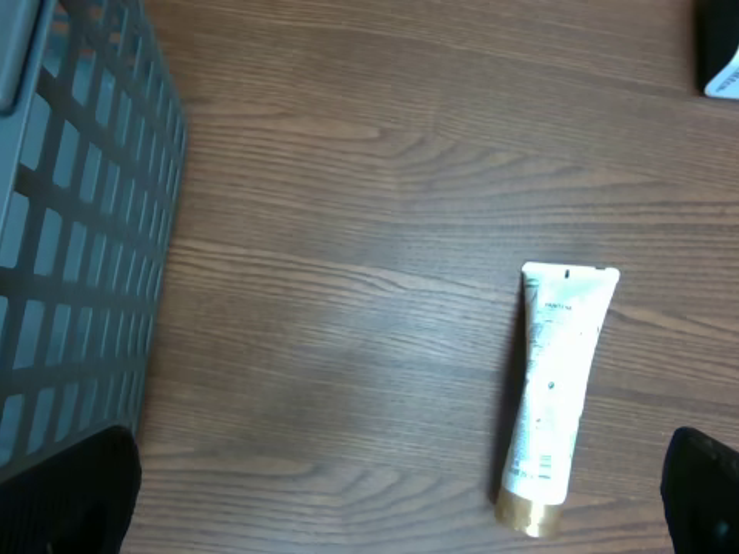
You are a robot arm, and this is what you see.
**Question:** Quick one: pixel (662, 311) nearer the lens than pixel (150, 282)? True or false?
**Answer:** False

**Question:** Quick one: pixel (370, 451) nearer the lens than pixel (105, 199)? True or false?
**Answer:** False

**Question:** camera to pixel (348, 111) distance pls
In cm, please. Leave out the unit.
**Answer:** 43.4

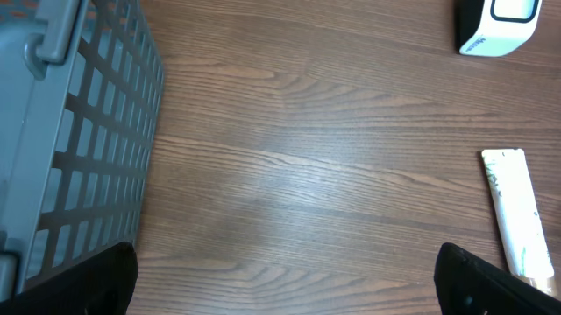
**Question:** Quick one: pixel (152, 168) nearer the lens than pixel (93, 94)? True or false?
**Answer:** False

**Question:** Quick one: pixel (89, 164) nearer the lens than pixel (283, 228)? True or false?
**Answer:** True

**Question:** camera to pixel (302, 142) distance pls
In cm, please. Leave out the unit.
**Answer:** 42.8

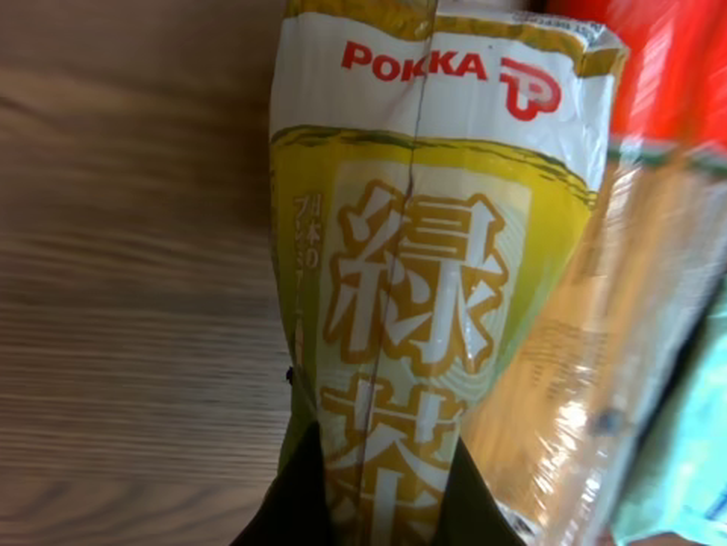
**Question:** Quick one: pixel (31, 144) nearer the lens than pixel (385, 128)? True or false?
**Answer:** False

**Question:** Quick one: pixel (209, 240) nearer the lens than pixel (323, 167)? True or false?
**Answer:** False

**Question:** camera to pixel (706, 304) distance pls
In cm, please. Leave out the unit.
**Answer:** 18.3

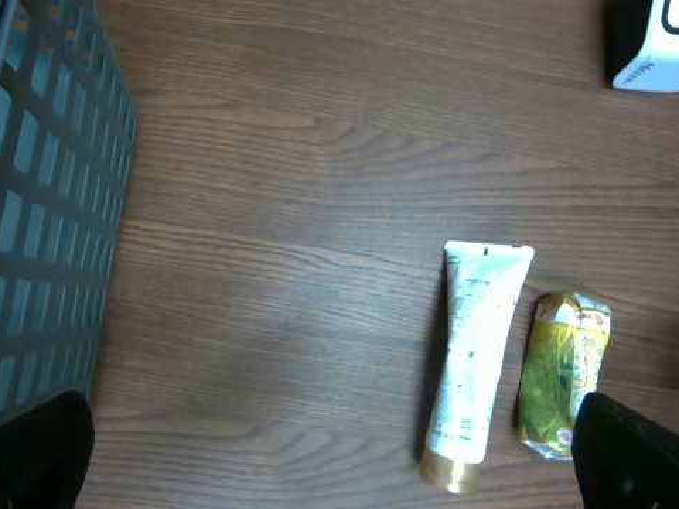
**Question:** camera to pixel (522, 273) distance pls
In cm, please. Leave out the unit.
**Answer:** 40.0

